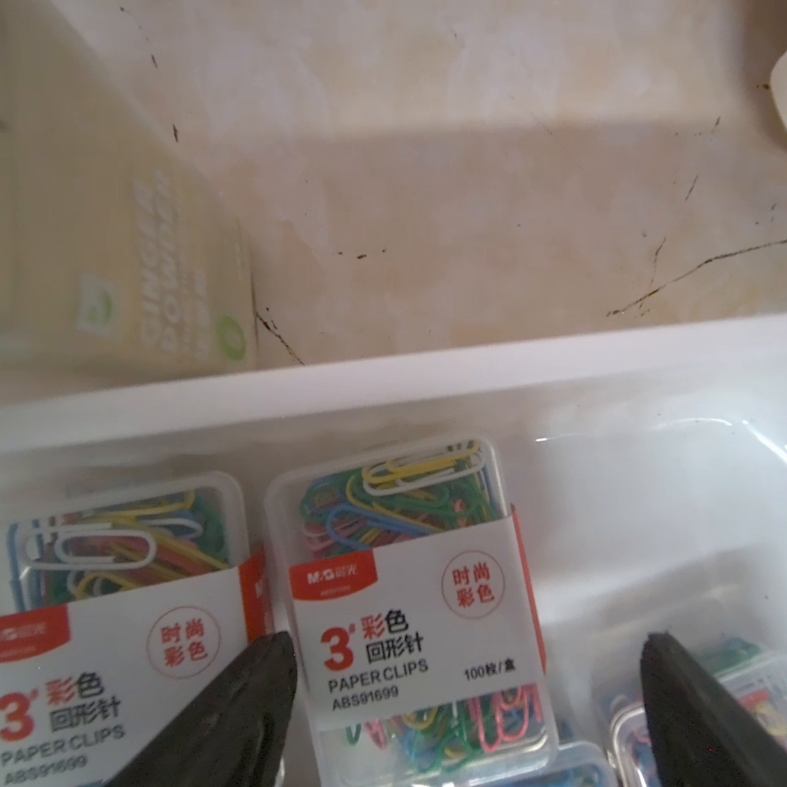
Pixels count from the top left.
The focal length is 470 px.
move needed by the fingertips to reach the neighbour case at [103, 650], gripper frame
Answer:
6.5 cm left, 1.1 cm up and 0.5 cm back.
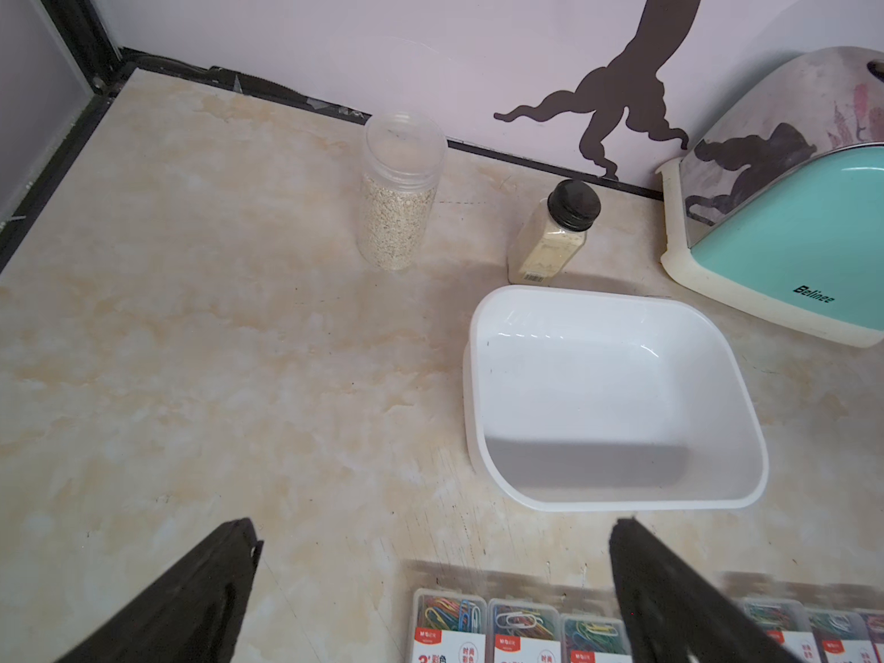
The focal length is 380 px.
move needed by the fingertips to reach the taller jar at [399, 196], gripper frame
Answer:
1.8 cm left, 4.2 cm up and 24.0 cm forward.
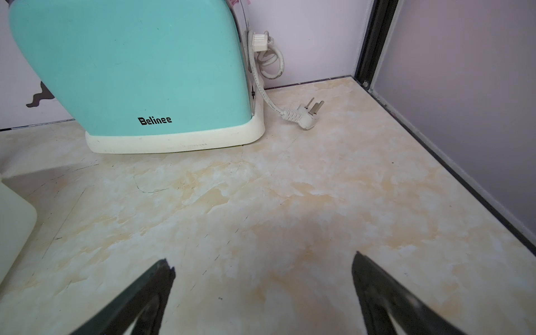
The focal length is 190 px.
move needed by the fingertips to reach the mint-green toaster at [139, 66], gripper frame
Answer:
14.2 cm left, 8.4 cm up and 17.1 cm forward.
